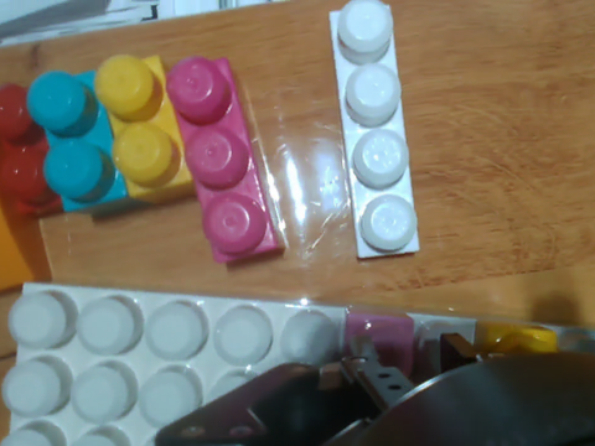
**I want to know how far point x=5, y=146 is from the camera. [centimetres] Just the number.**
28.2

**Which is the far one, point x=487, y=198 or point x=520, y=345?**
point x=487, y=198

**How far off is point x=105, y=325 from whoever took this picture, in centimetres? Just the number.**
26.1

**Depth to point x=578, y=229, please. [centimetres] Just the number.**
29.3

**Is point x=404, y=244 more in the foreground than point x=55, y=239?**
yes

